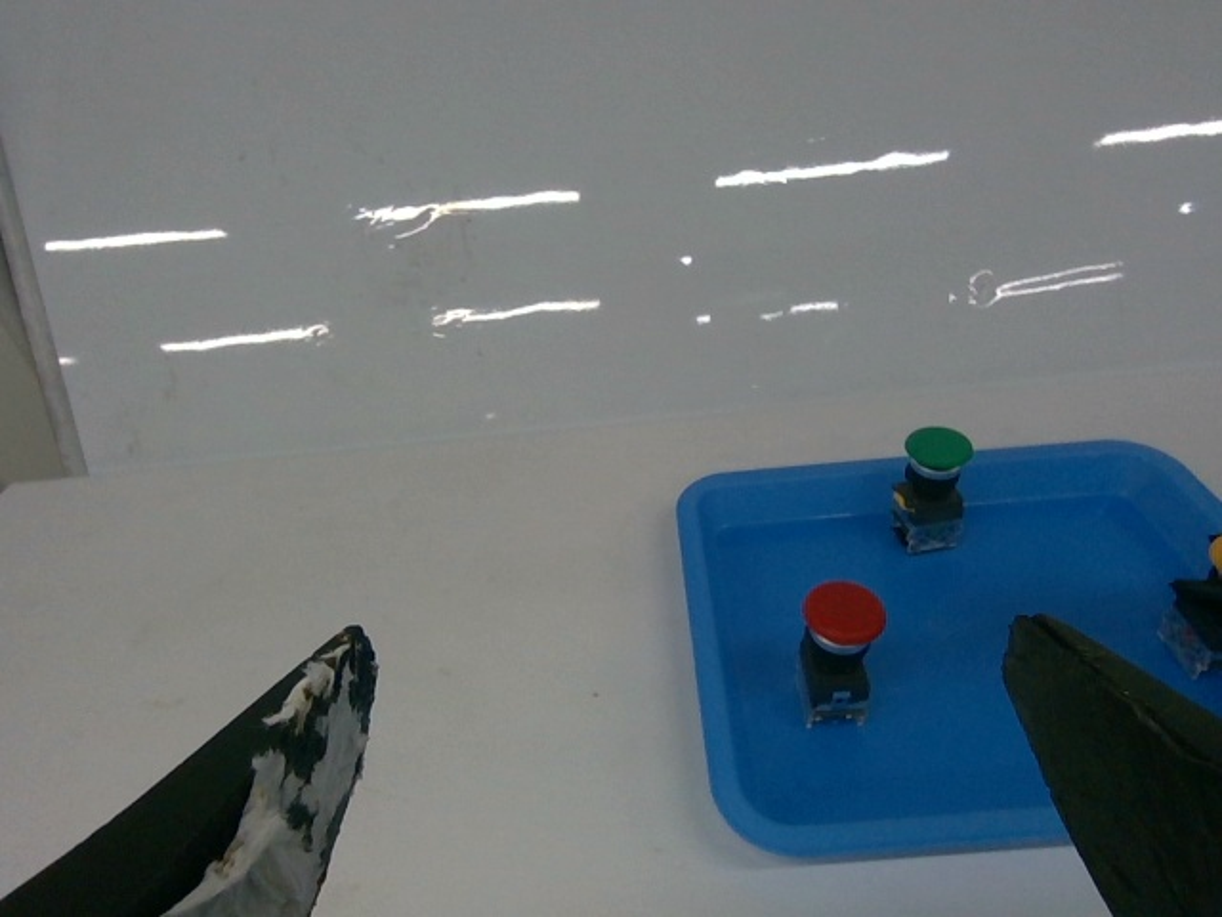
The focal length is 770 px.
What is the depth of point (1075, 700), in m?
0.089
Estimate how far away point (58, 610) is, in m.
0.530
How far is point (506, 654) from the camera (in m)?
0.461
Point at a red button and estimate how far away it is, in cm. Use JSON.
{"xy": [842, 612], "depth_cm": 36.1}
